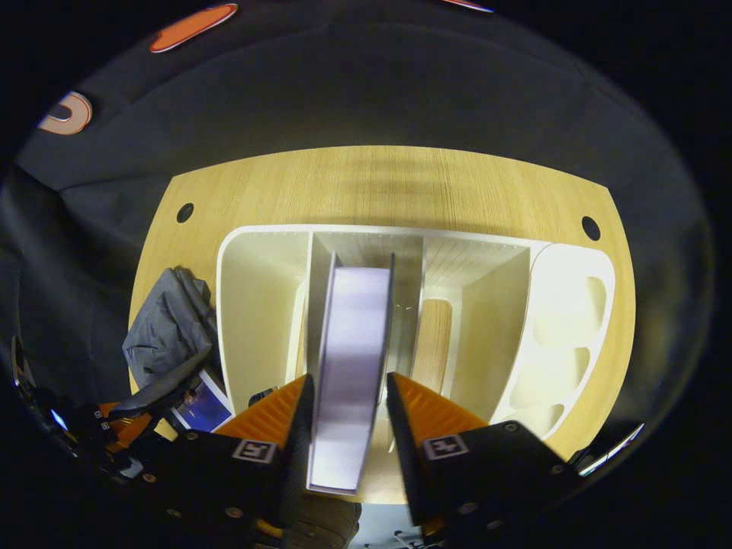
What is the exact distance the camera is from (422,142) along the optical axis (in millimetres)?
381

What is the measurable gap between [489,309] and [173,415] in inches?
22.73

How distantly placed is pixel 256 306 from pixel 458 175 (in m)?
0.395

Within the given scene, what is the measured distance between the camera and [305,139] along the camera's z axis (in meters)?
0.387

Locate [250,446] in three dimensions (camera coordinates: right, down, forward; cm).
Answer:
(-3.9, 6.9, 5.8)

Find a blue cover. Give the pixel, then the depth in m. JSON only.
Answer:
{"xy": [200, 404], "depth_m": 0.289}

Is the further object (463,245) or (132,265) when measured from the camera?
(132,265)

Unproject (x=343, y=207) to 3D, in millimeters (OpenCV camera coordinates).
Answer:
(-35, -126, 386)

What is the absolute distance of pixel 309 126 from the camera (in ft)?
1.106

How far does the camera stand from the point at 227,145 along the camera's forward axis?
369 millimetres

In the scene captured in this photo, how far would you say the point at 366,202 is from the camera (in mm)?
384

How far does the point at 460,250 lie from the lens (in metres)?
0.181

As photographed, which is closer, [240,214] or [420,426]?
[420,426]

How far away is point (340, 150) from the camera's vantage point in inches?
16.54

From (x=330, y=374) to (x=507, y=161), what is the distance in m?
0.503

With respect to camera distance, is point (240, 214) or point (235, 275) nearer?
point (235, 275)

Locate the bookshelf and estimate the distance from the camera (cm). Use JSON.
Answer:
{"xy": [257, 305], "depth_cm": 24.9}

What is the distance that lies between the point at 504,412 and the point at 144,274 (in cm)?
71.5

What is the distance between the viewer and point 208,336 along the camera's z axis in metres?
0.333
